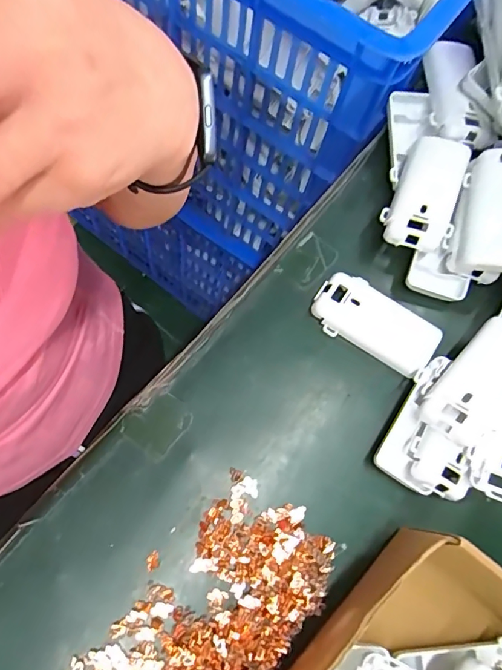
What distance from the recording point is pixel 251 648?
11.25 inches

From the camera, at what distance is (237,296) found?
1.236ft

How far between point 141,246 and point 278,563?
2.885 feet

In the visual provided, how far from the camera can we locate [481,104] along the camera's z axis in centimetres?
41.0

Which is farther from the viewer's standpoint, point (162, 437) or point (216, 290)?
point (216, 290)

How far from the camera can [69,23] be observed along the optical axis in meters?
0.14

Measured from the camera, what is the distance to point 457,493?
33.1 centimetres

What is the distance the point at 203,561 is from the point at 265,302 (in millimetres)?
198

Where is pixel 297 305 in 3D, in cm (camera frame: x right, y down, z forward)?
(3.4, -2.0, 37.7)

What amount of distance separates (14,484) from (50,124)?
36.0 centimetres

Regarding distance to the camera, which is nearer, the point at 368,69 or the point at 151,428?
the point at 151,428

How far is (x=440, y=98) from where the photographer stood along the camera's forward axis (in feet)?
1.37

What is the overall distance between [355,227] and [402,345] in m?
0.11

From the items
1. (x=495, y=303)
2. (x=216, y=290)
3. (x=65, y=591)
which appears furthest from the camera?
(x=216, y=290)

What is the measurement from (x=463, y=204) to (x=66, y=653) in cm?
43.4

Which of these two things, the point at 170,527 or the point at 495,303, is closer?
the point at 170,527

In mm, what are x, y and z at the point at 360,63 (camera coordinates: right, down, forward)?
(82, -209, 403)

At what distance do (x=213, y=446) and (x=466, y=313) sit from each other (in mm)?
232

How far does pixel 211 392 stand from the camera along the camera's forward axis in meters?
0.35

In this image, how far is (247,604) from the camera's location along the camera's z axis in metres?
0.29

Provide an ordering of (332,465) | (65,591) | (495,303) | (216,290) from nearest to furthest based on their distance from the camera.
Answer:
(65,591)
(332,465)
(495,303)
(216,290)

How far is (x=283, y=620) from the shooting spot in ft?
0.97

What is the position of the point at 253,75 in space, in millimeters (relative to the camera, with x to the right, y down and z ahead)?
(-2, -250, 486)
